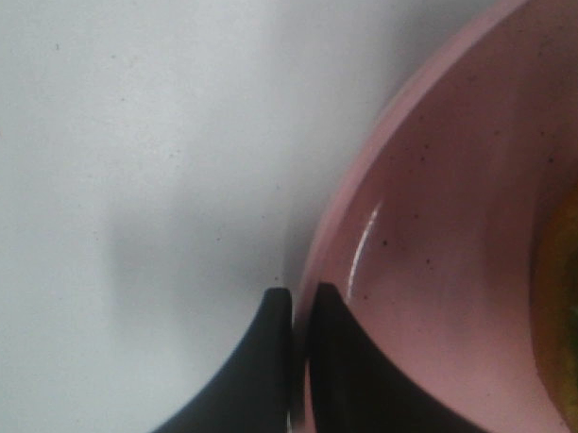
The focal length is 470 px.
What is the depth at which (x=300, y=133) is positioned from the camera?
0.129 meters

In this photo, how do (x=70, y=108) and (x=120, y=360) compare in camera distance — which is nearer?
(x=70, y=108)

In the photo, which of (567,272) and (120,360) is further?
(120,360)

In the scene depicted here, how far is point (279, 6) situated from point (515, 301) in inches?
4.06

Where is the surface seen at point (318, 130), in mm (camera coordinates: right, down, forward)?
(8, -24, 129)

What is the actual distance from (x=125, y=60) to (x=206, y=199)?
42mm

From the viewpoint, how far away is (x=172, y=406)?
0.152 metres

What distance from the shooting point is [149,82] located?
0.407 feet

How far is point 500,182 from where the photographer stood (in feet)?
0.417

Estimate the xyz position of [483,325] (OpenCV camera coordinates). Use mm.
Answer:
(55, 31, 137)

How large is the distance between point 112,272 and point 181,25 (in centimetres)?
7.2

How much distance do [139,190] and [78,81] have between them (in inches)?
1.27

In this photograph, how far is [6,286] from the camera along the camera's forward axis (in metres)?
0.139

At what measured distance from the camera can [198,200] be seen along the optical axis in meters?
0.133

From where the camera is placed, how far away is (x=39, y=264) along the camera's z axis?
138mm

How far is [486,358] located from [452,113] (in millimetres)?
71

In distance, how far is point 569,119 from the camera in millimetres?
122

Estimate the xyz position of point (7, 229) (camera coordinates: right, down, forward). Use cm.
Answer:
(-7.9, 0.4, 13.4)

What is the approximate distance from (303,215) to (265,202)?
1.2cm

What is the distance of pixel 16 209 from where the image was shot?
0.133 metres
